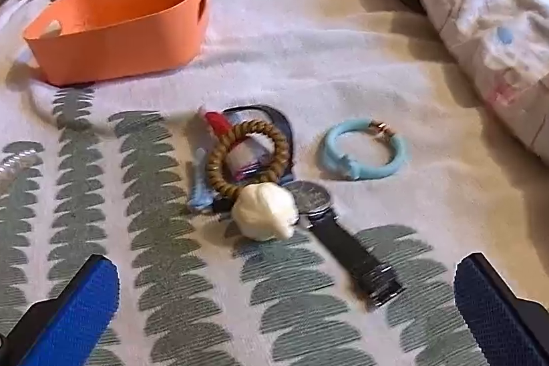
I need the watch at the cream shell-like charm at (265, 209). Do I move it left or right in the picture? -> Left
Is the width of the cream shell-like charm greater than 2cm? Yes or no? -> Yes
If the cream shell-like charm were picked up and set down at the orange bin at (135, 25), which way would it have moved across the image: left or right? -> Left
In the wrist camera image, which vertical direction is the orange bin at (135, 25) from the cream shell-like charm? Reply with down or up. -> Up
